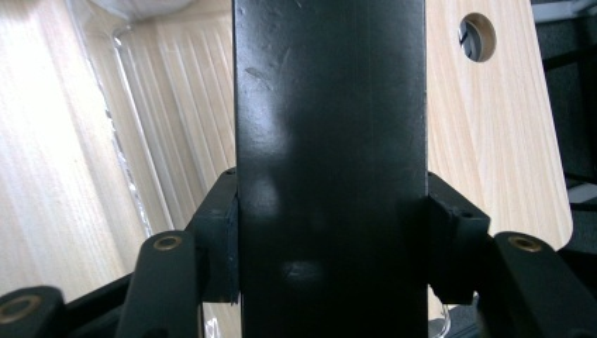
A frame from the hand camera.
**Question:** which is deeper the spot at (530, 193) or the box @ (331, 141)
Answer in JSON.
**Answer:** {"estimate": "spot at (530, 193)"}

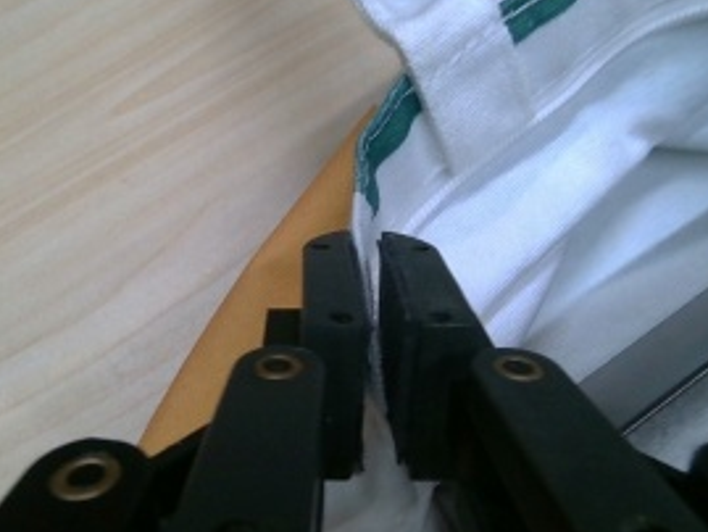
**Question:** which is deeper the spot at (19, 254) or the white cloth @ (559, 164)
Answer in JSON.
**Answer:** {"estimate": "spot at (19, 254)"}

